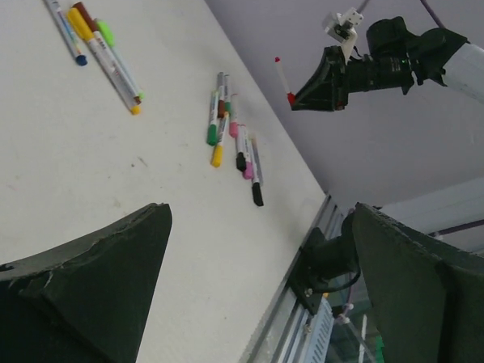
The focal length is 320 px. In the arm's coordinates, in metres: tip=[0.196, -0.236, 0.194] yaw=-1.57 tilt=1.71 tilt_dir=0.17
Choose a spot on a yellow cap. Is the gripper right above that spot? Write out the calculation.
Yellow cap: pixel (78, 23)
Where the gripper would land: (69, 324)
Error right in the image ≈ -0.156 m, after correcting for the viewing angle (in raw pixels, the point is right of the landing spot)
Error up in the image ≈ 0.283 m
Image right, in the arm's axes = (cos(yaw), sin(yaw)) = (cos(-1.57), sin(-1.57)) = (0.001, -1.000)
Image up, in the arm's axes = (-sin(yaw), cos(yaw)) = (1.000, 0.001)
Move = error right × image right + error up × image up = -0.156 × (0.001, -1.000) + 0.283 × (1.000, 0.001) = (0.283, 0.156) m
Goal = tip + move = (0.196, -0.236) + (0.283, 0.156) = (0.479, -0.080) m
Distance to move = √(0.283² + 0.156²) = 0.323 m
Lined up (within 0.02 m)? 0.323 ≥ 0.02, so no
